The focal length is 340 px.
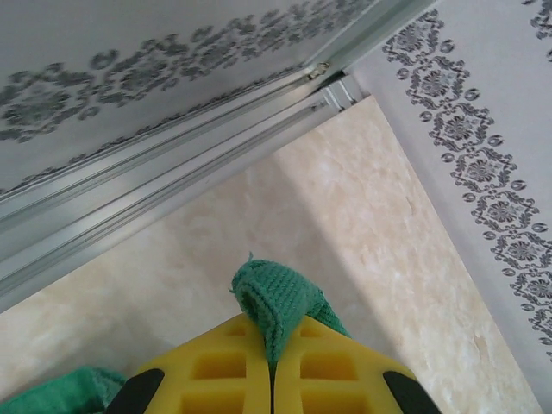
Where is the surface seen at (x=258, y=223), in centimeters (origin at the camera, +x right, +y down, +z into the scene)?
(-1.1, 1.2, 30.0)

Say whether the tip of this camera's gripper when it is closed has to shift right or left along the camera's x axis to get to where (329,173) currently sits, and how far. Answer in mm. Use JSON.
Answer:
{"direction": "right", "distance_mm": 62}

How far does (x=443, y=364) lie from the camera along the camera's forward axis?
0.399 metres

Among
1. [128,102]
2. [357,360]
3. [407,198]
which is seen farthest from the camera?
[407,198]

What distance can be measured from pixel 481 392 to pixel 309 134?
394mm

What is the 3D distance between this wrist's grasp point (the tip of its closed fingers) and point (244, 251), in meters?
0.194

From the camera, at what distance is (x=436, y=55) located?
375 millimetres

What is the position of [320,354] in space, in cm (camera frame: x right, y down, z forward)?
(1.1, 3.0, 7.1)

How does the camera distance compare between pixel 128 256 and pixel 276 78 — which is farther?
pixel 276 78

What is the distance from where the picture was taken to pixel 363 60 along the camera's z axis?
43.2 centimetres

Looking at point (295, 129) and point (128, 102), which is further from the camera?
point (295, 129)

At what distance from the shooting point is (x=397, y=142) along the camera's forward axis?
449 millimetres

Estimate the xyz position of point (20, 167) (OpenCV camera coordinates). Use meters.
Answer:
(-0.152, -0.026, 0.204)

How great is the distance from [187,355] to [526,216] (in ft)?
1.513

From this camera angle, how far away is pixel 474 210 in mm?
437

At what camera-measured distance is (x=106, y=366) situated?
0.213 m

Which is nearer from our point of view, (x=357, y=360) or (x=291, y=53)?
(x=357, y=360)

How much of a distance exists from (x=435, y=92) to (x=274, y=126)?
20.2cm

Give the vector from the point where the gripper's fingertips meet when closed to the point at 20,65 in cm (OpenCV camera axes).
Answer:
(-9.2, -8.7, 2.9)

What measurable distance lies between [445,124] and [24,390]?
46.0 centimetres

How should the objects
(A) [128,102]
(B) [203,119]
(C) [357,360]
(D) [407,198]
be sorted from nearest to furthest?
(C) [357,360], (A) [128,102], (B) [203,119], (D) [407,198]

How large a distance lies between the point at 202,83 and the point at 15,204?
15.5cm

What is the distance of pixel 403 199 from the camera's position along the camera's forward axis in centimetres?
42.8

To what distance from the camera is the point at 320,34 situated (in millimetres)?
341

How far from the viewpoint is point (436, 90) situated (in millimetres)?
394

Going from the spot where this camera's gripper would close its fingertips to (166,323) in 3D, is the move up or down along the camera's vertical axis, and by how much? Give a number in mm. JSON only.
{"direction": "down", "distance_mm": 46}

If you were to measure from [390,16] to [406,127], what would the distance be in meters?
0.135
